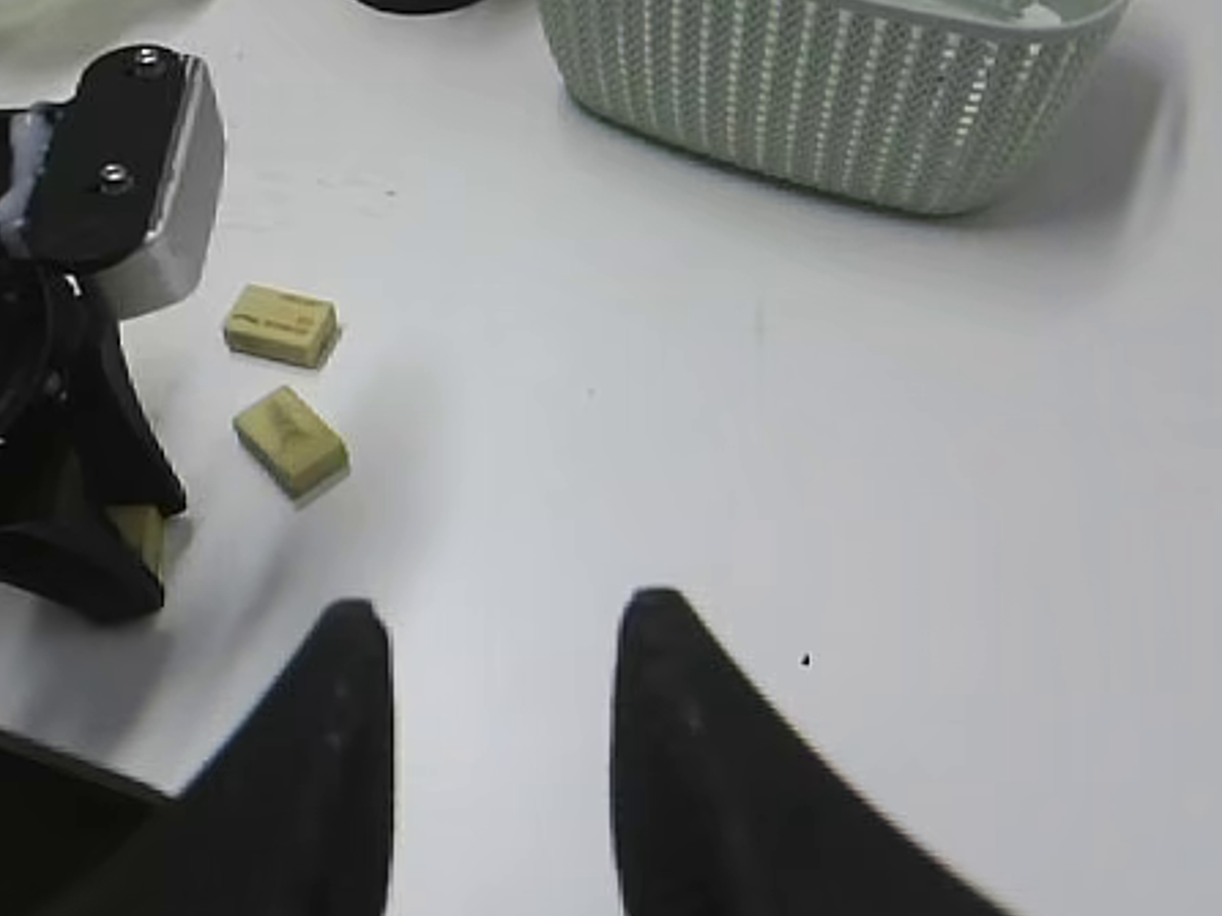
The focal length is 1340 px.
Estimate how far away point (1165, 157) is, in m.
0.48
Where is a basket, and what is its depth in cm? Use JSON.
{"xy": [862, 9], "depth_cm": 39.5}
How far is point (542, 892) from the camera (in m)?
0.33
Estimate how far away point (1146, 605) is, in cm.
37.1
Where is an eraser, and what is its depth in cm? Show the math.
Location: (280, 427)
Endpoints: (260, 403), (326, 480)
Span in pixels = sqrt((326 - 260)^2 + (480 - 403)^2) = 101 px
Physical span ≈ 3.2 cm
Distance from the camera = focal length * physical span / span in pixels = 1340 * 3.2 / 101 = 42.5 cm
